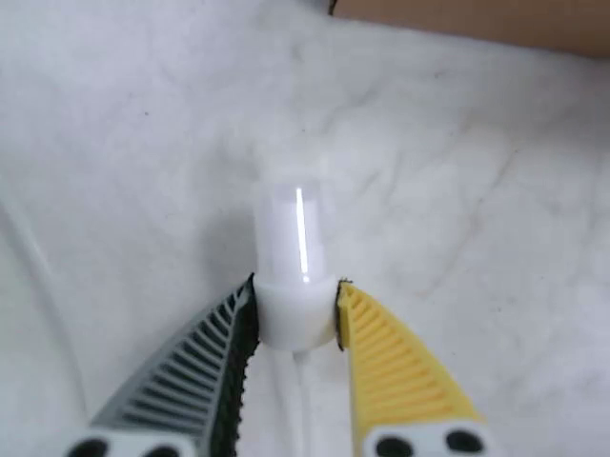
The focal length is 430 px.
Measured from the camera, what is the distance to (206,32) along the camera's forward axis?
131mm

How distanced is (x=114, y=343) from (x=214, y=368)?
52 millimetres

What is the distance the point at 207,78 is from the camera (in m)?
0.131

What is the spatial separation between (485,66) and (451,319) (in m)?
0.084

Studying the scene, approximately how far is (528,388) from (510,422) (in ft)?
0.042

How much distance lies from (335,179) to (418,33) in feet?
0.179

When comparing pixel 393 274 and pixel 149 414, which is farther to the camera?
pixel 393 274

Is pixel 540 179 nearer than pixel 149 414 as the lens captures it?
No

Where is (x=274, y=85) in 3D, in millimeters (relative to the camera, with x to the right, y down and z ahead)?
(-10, -45, 134)

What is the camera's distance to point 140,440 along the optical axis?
72 millimetres

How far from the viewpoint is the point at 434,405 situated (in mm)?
83

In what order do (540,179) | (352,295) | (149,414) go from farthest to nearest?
1. (540,179)
2. (352,295)
3. (149,414)

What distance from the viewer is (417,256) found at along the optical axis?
0.141m

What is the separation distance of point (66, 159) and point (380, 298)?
4.10 inches

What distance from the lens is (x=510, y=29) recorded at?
129 millimetres

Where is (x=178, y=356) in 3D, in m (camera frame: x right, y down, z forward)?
(-0.028, 0.028, 0.095)

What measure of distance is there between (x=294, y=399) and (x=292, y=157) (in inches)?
3.02

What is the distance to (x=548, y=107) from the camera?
0.478 ft

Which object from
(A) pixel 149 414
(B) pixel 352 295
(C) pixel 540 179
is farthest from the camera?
(C) pixel 540 179

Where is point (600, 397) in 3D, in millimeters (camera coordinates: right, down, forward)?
(104, 59, 151)

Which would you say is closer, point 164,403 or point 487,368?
point 164,403

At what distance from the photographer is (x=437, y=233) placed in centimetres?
14.1

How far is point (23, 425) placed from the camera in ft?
0.412
